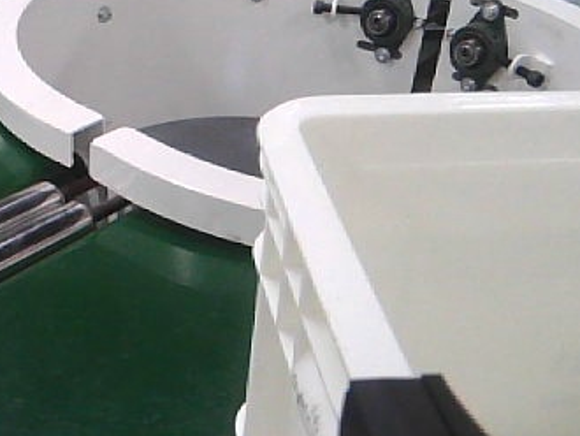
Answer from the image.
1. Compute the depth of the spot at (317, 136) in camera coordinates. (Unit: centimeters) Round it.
around 29 centimeters
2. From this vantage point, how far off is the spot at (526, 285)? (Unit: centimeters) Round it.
around 35 centimeters
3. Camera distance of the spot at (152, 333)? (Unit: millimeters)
around 527 millimeters
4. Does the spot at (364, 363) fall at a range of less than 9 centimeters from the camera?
no
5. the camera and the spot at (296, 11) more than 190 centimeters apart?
no
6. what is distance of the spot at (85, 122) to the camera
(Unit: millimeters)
around 655 millimeters
